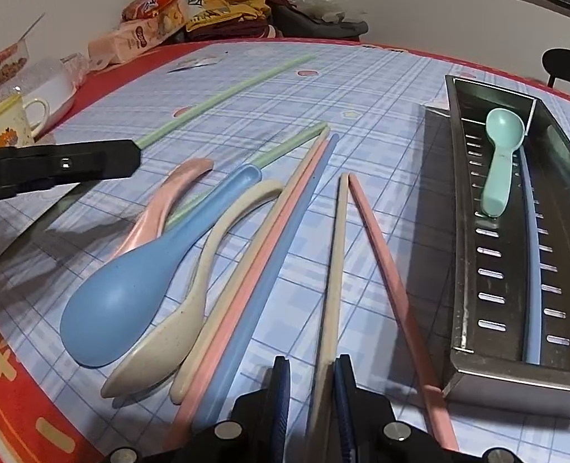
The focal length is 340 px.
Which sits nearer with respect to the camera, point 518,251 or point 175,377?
point 175,377

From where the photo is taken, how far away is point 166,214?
192mm

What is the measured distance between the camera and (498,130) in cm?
24.1

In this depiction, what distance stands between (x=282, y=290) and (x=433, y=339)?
0.072 meters

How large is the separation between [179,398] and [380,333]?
0.286ft

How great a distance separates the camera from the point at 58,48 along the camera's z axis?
0.620 metres

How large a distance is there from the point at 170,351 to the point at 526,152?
0.299 m

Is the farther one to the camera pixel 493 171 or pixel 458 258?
pixel 493 171

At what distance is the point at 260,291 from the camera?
0.155 m

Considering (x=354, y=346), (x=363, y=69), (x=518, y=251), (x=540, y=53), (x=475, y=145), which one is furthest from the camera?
(x=540, y=53)

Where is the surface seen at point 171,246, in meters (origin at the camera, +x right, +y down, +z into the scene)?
(-0.057, 0.007, 0.168)

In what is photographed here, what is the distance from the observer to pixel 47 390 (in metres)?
0.127

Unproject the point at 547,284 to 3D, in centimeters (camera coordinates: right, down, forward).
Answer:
(13.8, 2.3, 14.1)

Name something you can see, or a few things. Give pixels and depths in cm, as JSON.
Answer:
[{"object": "blue spoon", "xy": [128, 286], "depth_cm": 14.2}, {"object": "pink spoon", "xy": [161, 208], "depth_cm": 19.1}, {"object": "teal spoon", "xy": [499, 158], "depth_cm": 19.6}, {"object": "blue chopstick", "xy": [532, 264], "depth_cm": 14.6}, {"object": "pink chopstick", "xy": [389, 274], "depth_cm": 15.5}, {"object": "beige spoon", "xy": [178, 332], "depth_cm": 12.5}]

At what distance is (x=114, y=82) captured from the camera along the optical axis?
0.540m

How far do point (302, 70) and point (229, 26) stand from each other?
524 millimetres

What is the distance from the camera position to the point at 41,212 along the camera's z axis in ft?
0.806

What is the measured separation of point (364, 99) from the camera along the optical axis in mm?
326
